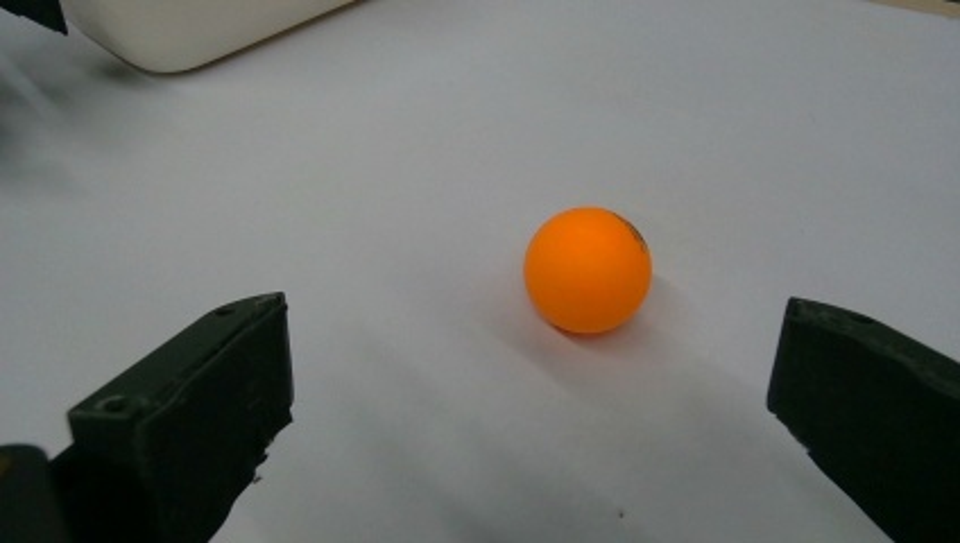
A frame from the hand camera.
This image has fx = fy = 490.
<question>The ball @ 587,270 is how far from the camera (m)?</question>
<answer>0.14 m</answer>
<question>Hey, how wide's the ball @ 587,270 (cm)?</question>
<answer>4 cm</answer>
